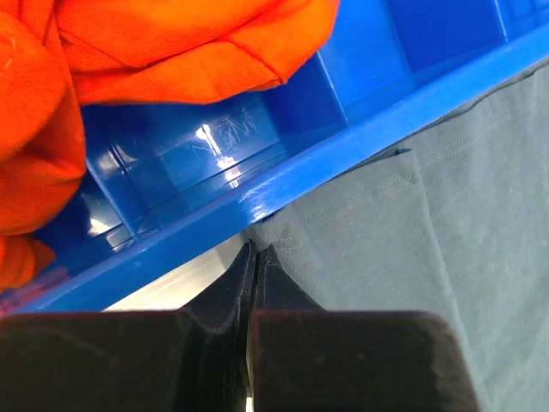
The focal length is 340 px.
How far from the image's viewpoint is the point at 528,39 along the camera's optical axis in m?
0.114

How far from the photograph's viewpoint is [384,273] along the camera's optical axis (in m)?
0.186

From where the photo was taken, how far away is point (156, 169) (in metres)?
0.158

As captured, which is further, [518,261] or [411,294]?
[518,261]

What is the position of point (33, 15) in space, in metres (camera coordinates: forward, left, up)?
(0.079, 0.057, 0.045)

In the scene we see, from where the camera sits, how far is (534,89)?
0.690ft

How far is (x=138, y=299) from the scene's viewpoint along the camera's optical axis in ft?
0.542

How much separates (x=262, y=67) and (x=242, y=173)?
2.67 inches

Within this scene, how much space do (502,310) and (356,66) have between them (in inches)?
7.47

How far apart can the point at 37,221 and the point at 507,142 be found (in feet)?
0.808

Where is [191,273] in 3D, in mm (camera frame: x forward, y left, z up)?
(172, 43, -35)

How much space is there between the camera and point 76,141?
9.1cm

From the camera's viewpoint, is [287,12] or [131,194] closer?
[287,12]

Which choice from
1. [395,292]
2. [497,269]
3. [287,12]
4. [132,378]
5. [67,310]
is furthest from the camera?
[497,269]

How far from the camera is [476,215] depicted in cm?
20.7

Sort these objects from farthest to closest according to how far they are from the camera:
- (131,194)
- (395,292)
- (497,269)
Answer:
(497,269) → (395,292) → (131,194)

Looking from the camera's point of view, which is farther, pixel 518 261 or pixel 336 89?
pixel 518 261

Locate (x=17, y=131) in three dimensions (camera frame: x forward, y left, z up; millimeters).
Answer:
(75, 57, 17)

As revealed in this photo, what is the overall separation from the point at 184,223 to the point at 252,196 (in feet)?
0.063

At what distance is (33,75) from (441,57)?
0.564 feet

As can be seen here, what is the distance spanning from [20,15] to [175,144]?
8.4 cm

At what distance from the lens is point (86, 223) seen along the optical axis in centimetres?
15.3

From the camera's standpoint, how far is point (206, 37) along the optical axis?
100mm
